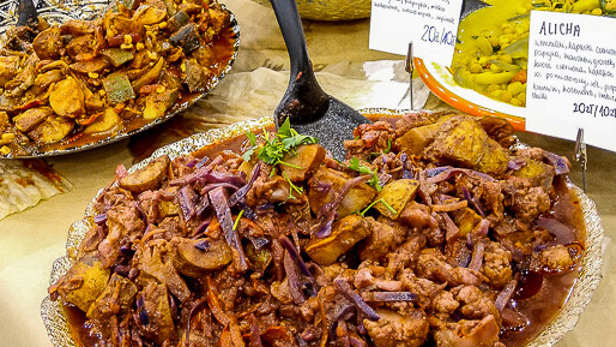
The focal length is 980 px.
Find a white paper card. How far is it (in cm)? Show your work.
Position in the image: (579, 78)
Endpoints: (567, 13), (593, 145)
Size in pixels = √((593 − 567)² + (145 − 13)²) = 135 px
Physical size ≈ 11.8 cm
Depth = focal length × physical size / size in pixels = 980 × 11.8 / 135 = 85.7 cm
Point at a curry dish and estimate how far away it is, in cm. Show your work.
Position in the image: (322, 271)
Endpoints: (71, 315), (581, 228)
Size in pixels = √((581 − 71)² + (315 − 228)²) = 517 px
Physical size ≈ 41.7 cm
Depth = focal length × physical size / size in pixels = 980 × 41.7 / 517 = 79.0 cm
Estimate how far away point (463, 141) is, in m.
0.835
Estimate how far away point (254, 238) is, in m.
0.787
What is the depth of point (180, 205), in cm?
83.3
